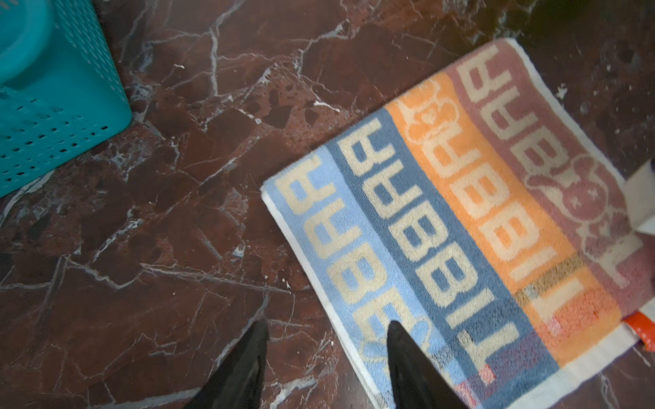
(1) How far above or below the gripper's pointing line is the teal basket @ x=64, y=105 in the wrist camera image (cm)? Just the number. Use signs: + is up.
Solution: 7.1
(2) I want to know how far the teal basket is from the camera. I need it in cm. Just the number.
Solution: 17.8
(3) For the next grasp on the teal basket, shift left or shift right?
Solution: left
(4) How far are you from the plush towel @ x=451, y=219? Measure from the fingertips. I need it in cm. Just the number.
Solution: 15.2
